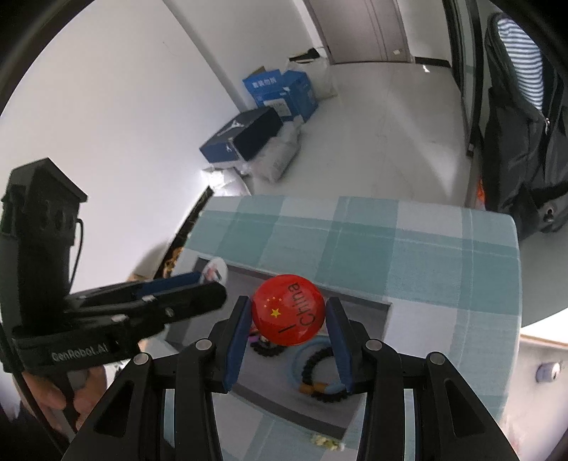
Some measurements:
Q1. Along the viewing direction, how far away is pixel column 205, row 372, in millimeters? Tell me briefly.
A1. Relative to the camera, pixel column 205, row 372 sits at a depth of 64 millimeters.

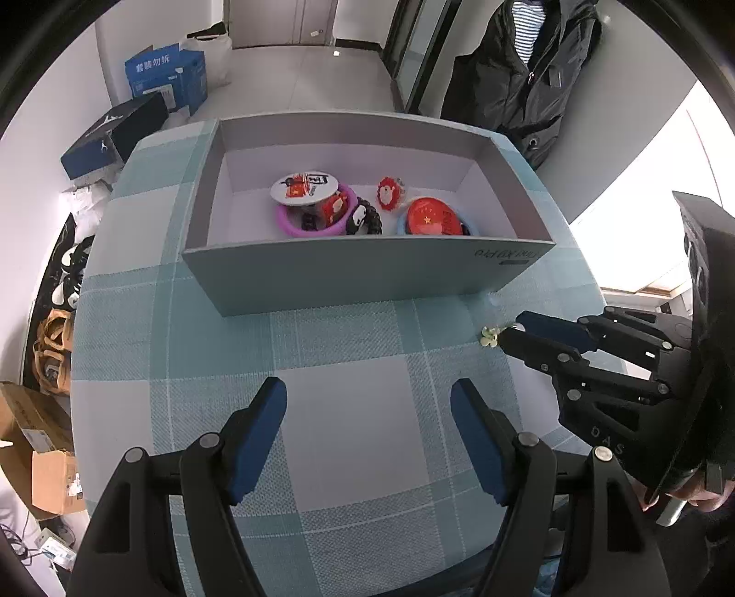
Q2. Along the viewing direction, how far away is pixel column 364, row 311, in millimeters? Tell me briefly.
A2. Relative to the camera, pixel column 364, row 311 sits at a depth of 159 millimeters.

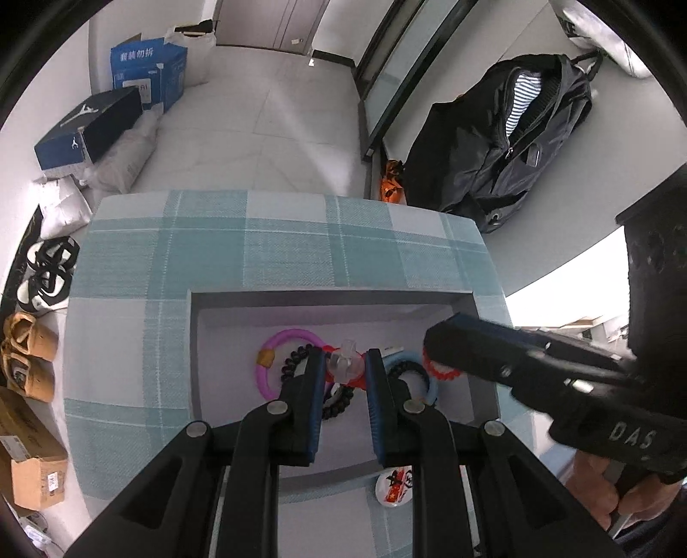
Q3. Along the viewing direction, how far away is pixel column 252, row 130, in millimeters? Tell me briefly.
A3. Relative to the camera, pixel column 252, row 130 sits at a depth of 857 millimeters.

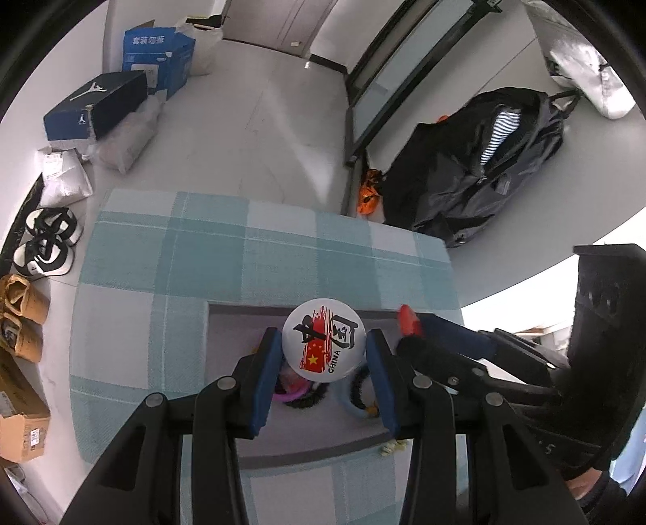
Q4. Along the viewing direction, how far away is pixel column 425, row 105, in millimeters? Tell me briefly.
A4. Relative to the camera, pixel column 425, row 105 sits at a depth of 633 millimeters.

